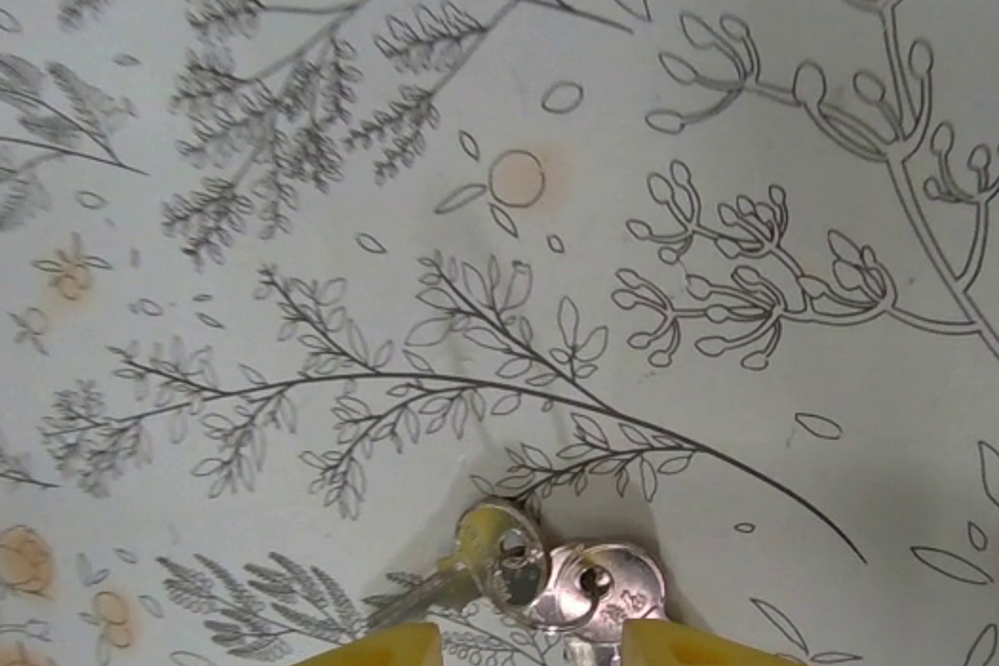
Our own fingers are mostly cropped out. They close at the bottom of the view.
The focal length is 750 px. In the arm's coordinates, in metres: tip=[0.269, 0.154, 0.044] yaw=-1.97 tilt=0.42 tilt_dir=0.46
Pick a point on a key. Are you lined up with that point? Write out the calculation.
Key: pixel (499, 560)
Spot straight below the gripper: (590, 559)
Offset right in the image ≈ -0.016 m
Offset up in the image ≈ -0.001 m
Image right, in the arm's axes = (cos(yaw), sin(yaw)) = (cos(-1.97), sin(-1.97)) = (-0.389, -0.921)
Image up, in the arm's axes = (-sin(yaw), cos(yaw)) = (0.921, -0.389)
Move = offset right · image right + offset up · image up = -0.016 · (-0.389, -0.921) + (-0.001) · (0.921, -0.389) = (0.005, 0.015) m
Goal = tip + move = (0.269, 0.154) + (0.005, 0.015) = (0.274, 0.169) m
Length of the move = √(0.005² + 0.015²) = 0.016 m
Lined up (within 0.02 m)? 0.016 < 0.02, so yes
